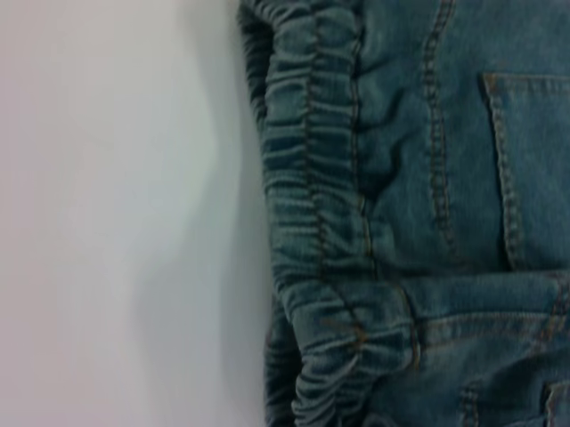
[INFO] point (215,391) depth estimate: 7.8 in
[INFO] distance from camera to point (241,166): 8.5 in
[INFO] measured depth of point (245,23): 8.8 in
